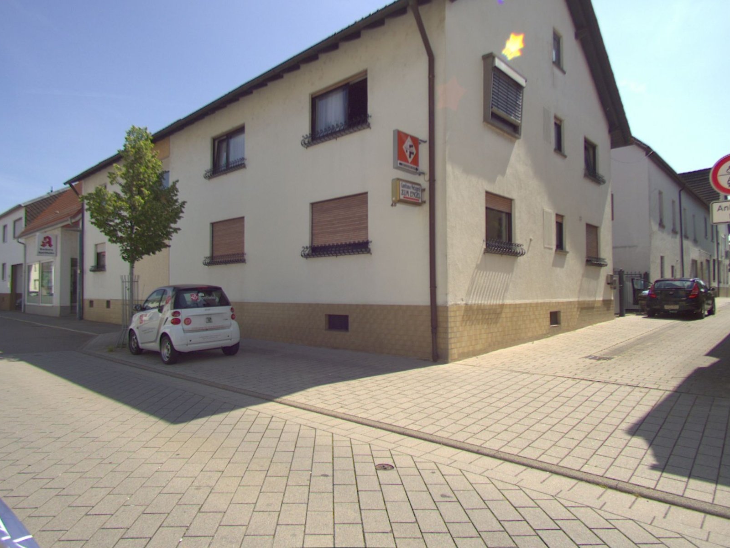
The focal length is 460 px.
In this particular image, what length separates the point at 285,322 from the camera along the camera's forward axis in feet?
39.2

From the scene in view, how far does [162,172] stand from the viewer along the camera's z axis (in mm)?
12144

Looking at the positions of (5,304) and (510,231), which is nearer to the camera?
(510,231)

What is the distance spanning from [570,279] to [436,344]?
6.69m

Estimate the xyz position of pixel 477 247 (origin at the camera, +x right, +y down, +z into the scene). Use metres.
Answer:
(2.31, -0.52, 9.52)

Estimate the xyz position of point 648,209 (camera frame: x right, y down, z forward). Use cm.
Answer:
(1273, -284, 2104)

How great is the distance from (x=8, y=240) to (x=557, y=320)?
132 ft

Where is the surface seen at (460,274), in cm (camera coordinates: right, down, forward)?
(187, 0, 902)

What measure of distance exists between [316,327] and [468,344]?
12.5 feet

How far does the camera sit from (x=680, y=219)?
26275 millimetres

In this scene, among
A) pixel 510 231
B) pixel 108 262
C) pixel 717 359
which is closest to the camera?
pixel 717 359

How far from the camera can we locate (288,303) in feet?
39.0

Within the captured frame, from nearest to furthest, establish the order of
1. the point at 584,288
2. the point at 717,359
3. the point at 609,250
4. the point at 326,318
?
1. the point at 717,359
2. the point at 326,318
3. the point at 584,288
4. the point at 609,250

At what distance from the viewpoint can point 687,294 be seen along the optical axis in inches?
670

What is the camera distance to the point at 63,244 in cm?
2548

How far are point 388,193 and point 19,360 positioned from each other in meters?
8.40

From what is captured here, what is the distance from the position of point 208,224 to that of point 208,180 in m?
1.43

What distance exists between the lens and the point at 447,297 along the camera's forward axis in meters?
8.80

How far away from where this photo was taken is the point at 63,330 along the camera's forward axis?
702 inches

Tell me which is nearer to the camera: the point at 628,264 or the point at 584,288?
the point at 584,288

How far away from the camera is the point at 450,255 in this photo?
28.8 feet

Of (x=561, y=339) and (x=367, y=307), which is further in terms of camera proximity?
(x=561, y=339)

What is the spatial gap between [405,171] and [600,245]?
9.73 m
